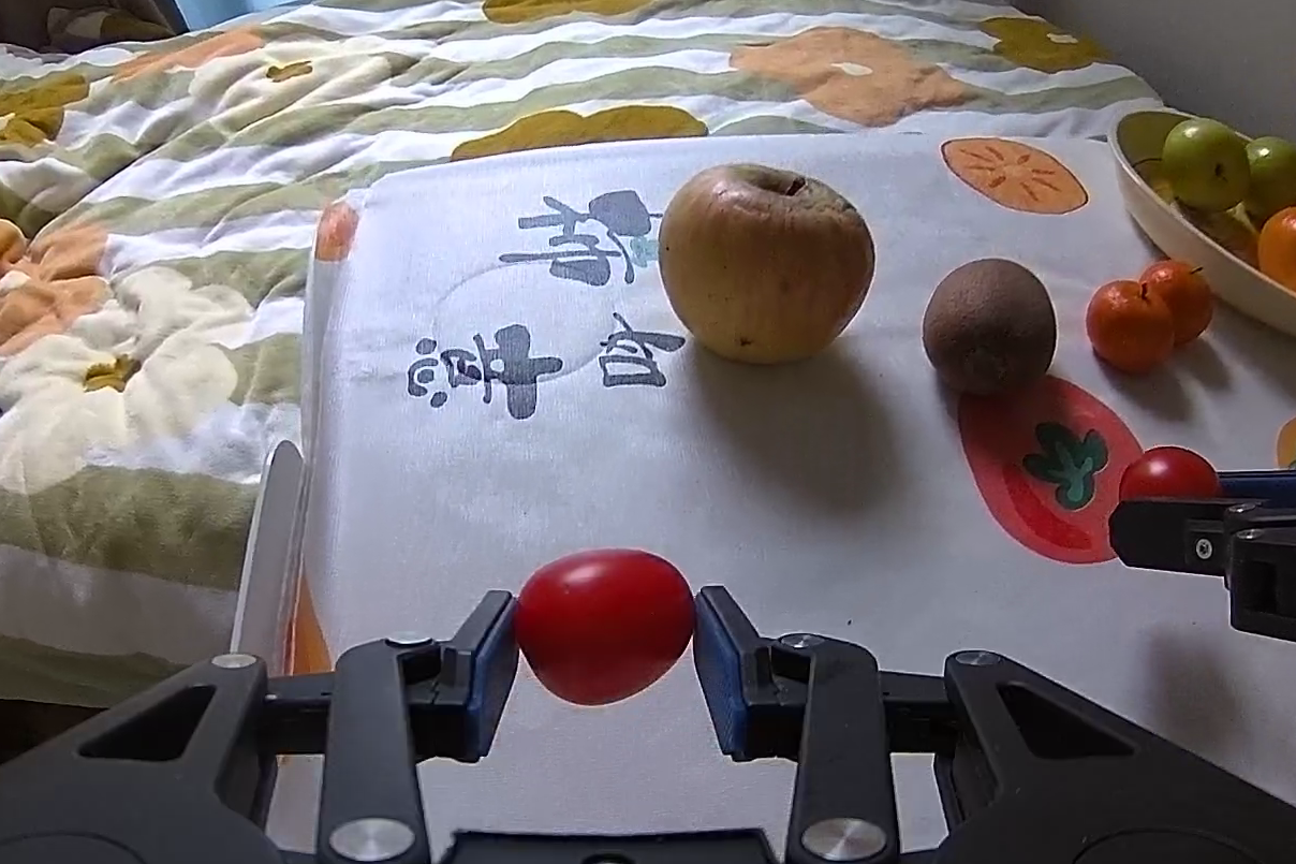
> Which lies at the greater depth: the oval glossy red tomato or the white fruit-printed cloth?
the white fruit-printed cloth
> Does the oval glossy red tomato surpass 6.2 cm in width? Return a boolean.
false
